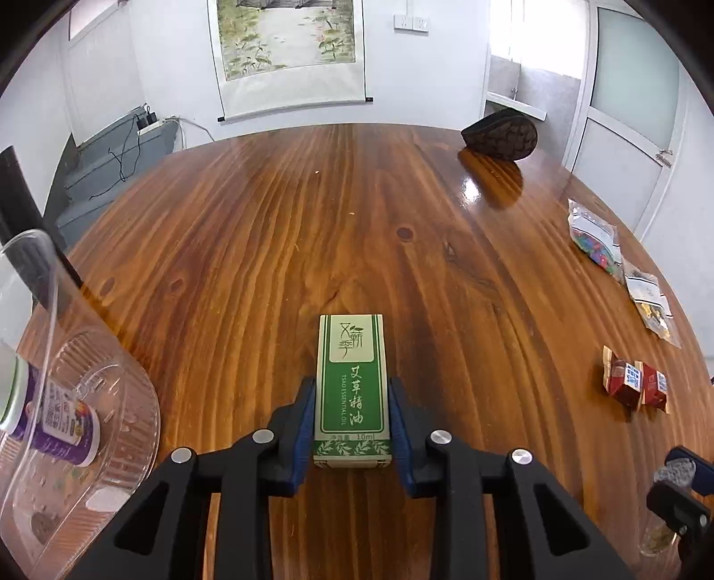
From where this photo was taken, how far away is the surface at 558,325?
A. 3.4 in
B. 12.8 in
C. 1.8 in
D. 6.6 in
D.
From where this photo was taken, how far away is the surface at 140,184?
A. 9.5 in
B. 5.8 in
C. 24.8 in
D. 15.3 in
D.
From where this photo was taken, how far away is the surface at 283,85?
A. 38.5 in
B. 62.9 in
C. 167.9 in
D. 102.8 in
A.
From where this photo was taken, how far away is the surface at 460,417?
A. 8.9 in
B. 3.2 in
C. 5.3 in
C.
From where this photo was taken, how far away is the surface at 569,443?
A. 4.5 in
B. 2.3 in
A.
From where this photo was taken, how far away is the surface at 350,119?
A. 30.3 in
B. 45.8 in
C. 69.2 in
B.
